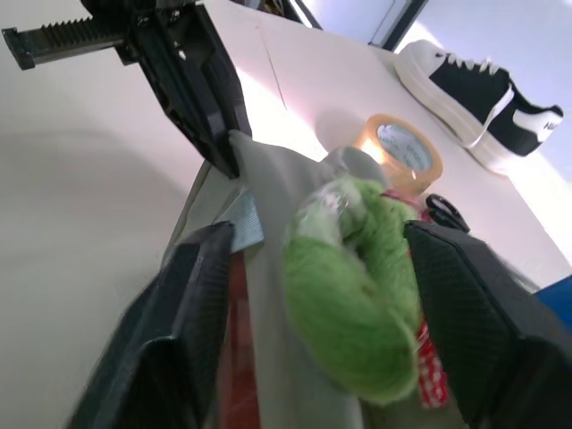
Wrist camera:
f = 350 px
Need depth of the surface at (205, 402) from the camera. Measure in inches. around 2.7 inches
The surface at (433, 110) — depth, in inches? around 23.0 inches
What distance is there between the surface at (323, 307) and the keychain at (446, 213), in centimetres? around 39.2 centimetres
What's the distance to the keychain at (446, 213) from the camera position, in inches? around 16.7 inches
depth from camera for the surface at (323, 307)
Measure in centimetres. around 8.0 centimetres
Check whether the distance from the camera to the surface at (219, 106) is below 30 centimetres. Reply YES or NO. YES
